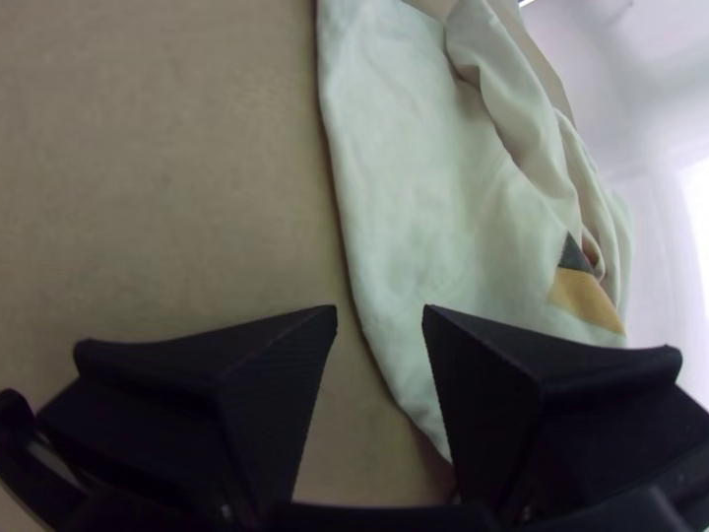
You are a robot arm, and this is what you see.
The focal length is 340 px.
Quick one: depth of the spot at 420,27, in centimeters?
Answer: The spot at 420,27 sits about 19.8 centimeters away.
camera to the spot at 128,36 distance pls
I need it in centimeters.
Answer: 8.4 centimeters or so.
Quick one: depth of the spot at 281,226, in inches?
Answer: The spot at 281,226 sits about 4.7 inches away.
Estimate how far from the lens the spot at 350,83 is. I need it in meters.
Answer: Estimated at 0.145 meters.
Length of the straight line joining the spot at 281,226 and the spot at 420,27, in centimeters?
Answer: Approximately 19.2 centimeters.
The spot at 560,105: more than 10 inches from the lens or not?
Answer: yes
